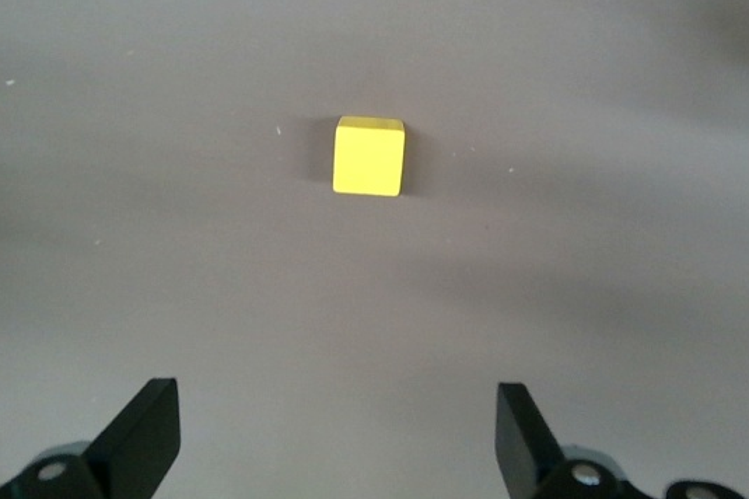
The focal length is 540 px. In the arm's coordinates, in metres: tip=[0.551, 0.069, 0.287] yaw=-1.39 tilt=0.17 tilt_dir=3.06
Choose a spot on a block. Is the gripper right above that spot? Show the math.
Block: at (368, 157)
Where the gripper would land: (375, 186)
Gap right in the image ~ -0.004 m
Gap up in the image ~ 0.022 m
Image right, in the arm's axes = (cos(yaw), sin(yaw)) = (cos(-1.39), sin(-1.39)) = (0.180, -0.984)
Image up, in the arm's axes = (-sin(yaw), cos(yaw)) = (0.984, 0.180)
Move = gap right * image right + gap up * image up = -0.004 * (0.180, -0.984) + 0.022 * (0.984, 0.180) = (0.021, 0.008) m
Target = tip + move = (0.551, 0.069) + (0.021, 0.008) = (0.572, 0.077) m
Distance to move = sqrt(0.021**2 + 0.008**2) = 0.022 m
Lined up (within 0.02 m)? 0.022 >= 0.02, so no
